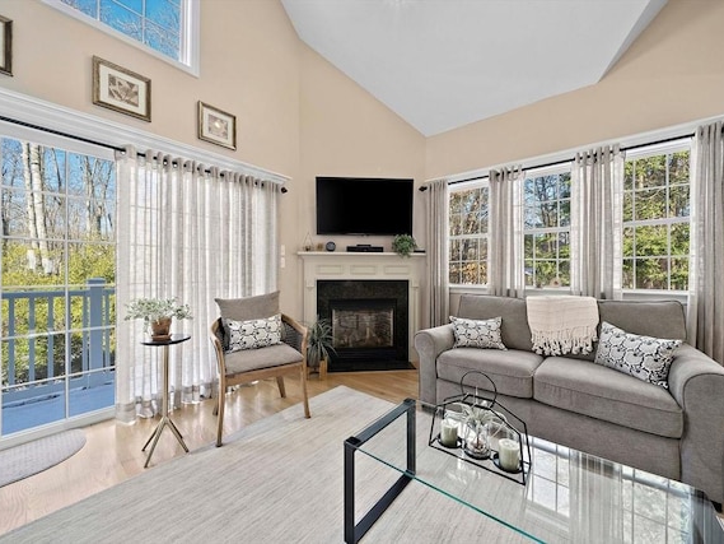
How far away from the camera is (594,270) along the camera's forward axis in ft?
9.59

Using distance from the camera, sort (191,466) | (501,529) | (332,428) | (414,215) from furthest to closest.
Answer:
(414,215)
(332,428)
(191,466)
(501,529)

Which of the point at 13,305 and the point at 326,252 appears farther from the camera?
the point at 326,252

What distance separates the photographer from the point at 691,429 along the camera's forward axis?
1637mm

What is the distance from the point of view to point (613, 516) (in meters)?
1.14

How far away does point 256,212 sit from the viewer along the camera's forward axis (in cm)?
350

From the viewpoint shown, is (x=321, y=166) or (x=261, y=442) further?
(x=321, y=166)

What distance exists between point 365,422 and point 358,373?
1200mm

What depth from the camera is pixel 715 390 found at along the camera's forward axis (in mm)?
1575

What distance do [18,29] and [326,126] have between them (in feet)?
8.66

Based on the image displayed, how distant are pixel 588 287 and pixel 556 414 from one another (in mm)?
1440

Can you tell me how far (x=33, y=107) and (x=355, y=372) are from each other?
3.42 meters

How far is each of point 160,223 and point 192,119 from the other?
102 centimetres

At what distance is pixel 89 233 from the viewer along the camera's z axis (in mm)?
2643

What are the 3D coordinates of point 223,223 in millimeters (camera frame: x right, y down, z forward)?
(-1362, -479, 3207)

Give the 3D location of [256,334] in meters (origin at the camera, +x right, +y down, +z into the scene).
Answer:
(-0.89, 0.53, 2.75)

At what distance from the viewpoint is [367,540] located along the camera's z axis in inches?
56.7

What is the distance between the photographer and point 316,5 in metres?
3.40

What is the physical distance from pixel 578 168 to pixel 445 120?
5.44 ft

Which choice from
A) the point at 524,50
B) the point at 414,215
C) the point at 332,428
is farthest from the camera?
the point at 414,215

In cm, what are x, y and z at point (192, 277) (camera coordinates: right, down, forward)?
(-154, 5, 298)

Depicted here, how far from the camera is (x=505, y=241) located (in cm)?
350

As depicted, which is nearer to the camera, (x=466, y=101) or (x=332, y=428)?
(x=332, y=428)
